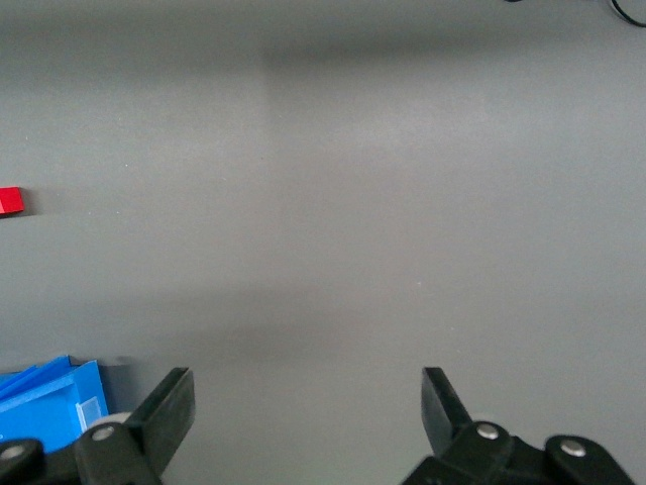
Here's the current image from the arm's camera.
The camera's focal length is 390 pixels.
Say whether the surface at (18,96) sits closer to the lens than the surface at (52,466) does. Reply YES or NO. NO
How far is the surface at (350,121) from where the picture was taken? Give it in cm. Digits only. 53.6
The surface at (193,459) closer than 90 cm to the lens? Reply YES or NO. YES
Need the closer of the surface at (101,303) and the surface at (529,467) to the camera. surface at (529,467)
